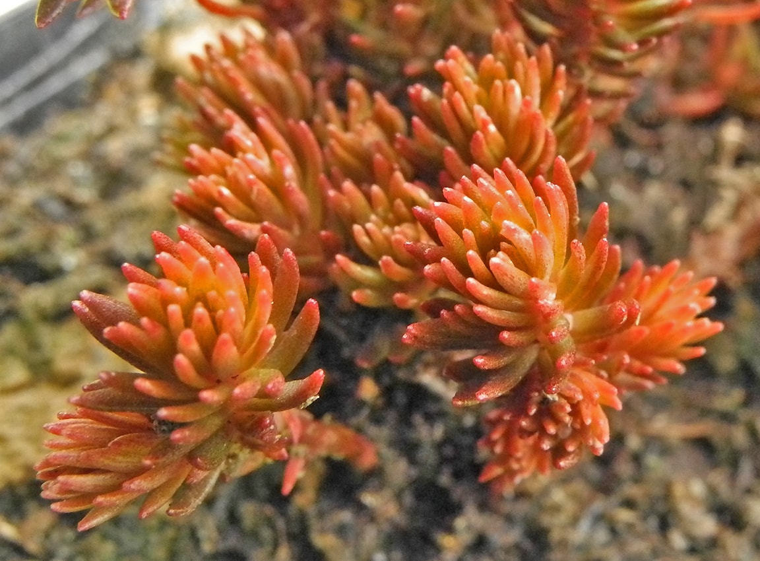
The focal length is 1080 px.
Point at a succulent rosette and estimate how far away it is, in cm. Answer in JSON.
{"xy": [185, 381], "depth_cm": 9.0}
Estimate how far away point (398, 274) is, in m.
0.106
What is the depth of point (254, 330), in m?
0.094
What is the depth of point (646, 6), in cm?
11.4
